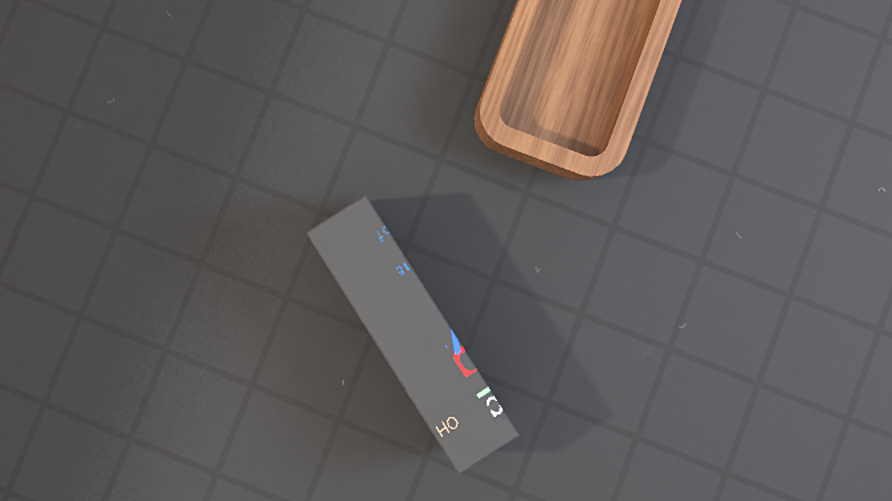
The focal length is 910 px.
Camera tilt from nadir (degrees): 4
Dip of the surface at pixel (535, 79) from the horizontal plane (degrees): 0
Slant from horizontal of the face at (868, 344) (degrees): 0
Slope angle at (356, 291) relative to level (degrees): 0
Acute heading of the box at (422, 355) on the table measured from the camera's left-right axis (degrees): 57
